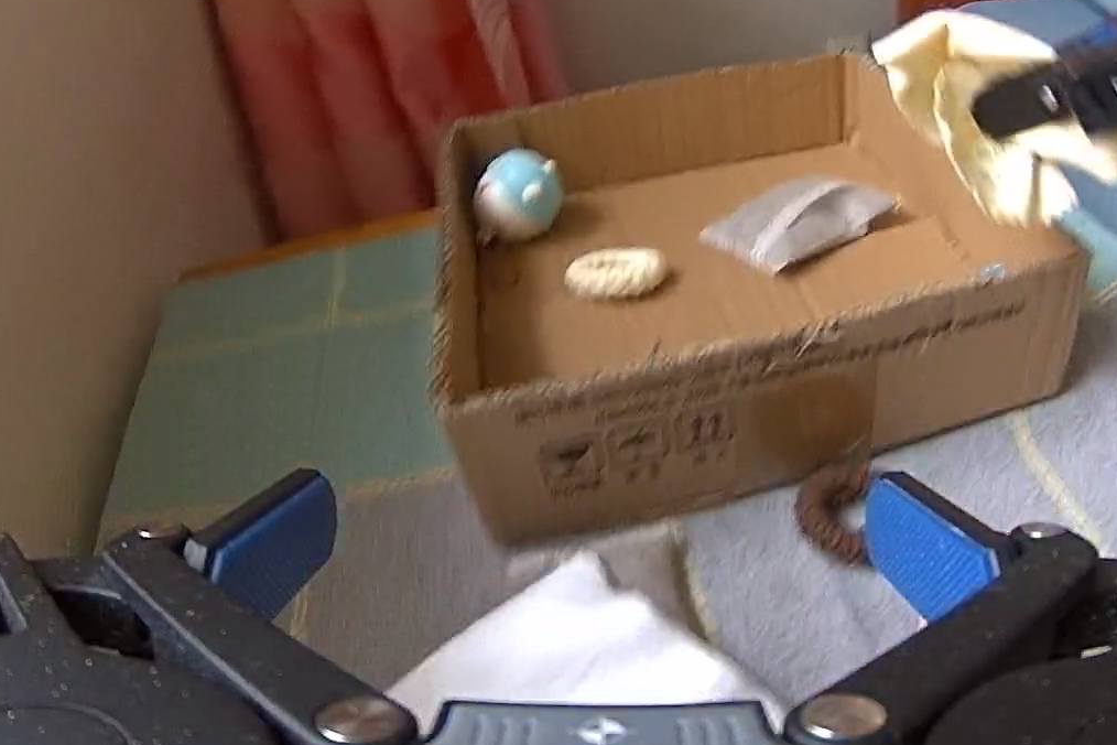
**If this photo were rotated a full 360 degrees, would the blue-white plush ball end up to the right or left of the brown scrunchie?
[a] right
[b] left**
[b] left

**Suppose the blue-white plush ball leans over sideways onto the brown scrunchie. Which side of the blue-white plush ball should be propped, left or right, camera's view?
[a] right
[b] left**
[a] right

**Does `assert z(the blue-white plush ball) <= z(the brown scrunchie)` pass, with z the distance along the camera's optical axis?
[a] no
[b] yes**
[a] no

